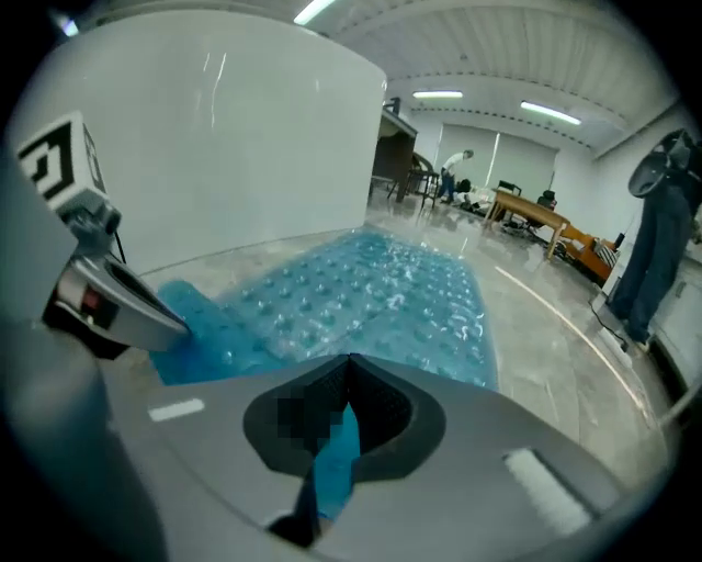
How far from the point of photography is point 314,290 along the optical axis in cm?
27.0

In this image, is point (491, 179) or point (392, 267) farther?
point (491, 179)

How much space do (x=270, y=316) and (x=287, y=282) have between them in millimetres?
80

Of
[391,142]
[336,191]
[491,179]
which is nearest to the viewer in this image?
[336,191]

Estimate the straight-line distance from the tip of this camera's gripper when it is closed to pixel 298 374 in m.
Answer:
0.04

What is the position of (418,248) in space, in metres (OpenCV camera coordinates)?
(0.213, -0.079, 0.504)

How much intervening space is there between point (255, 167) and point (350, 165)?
28.3 cm

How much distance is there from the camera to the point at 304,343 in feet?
0.61

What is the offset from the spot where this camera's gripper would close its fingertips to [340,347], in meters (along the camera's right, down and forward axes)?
(-0.006, 0.035, 0.080)

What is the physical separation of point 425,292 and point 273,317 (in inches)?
10.52

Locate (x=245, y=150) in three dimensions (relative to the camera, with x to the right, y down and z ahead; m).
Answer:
(-0.224, -0.257, 0.264)

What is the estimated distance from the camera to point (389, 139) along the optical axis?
1425 millimetres

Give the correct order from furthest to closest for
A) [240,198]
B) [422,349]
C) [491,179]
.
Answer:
[491,179] → [240,198] → [422,349]

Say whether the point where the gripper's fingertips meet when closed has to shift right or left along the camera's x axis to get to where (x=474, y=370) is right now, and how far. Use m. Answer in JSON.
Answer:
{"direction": "right", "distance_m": 0.167}

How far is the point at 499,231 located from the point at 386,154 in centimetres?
163.6

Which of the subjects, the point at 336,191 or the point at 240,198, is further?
the point at 336,191

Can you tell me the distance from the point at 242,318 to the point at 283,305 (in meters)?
0.06

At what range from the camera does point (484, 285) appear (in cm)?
36.5

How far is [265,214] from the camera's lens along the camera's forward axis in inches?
14.58

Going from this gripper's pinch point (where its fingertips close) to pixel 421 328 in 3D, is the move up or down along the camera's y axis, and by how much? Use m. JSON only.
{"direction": "down", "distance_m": 0.028}

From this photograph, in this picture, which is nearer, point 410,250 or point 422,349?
point 422,349

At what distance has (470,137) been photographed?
3306 mm

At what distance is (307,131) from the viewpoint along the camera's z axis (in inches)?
12.74

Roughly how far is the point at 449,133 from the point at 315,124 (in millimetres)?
5804

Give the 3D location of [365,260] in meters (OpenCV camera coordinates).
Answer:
(0.033, -0.030, 0.384)

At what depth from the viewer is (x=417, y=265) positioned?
401mm

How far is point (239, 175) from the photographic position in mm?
284
